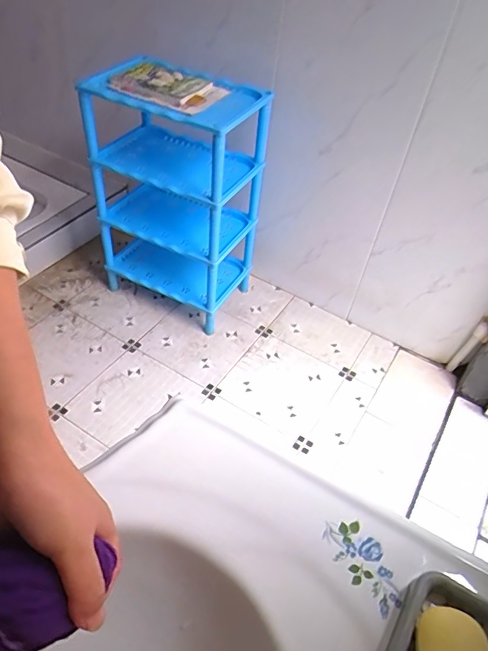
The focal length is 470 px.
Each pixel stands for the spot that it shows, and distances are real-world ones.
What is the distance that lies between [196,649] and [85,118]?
118.4cm

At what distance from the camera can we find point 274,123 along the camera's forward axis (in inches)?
53.82

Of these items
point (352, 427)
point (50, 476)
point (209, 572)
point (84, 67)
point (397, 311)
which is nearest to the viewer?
point (50, 476)

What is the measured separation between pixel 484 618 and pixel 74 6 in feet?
6.16

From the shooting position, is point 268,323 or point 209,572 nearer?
point 209,572

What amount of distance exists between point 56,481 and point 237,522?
15.2cm

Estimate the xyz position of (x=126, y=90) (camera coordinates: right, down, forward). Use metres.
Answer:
(-0.282, -0.565, 1.144)

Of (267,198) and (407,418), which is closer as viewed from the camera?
(407,418)

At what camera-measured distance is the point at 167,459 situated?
39.5 cm

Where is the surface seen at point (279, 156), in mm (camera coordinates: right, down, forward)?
(107, -507, 1426)

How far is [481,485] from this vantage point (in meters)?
1.23

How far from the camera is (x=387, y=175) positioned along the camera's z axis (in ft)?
3.61

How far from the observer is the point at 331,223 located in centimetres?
139.8

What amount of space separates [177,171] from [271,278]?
0.54 meters

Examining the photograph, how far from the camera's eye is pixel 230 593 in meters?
0.36

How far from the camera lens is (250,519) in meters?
0.37

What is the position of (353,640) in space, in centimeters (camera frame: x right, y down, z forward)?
(7.2, 20.7, 31.2)

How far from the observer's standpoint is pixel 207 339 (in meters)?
1.49

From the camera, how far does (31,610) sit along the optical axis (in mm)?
246

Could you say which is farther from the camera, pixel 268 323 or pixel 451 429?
pixel 268 323

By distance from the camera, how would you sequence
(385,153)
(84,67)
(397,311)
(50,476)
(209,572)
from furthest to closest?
(84,67) → (397,311) → (385,153) → (209,572) → (50,476)

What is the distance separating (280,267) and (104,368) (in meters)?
0.67

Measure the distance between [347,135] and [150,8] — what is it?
767 mm
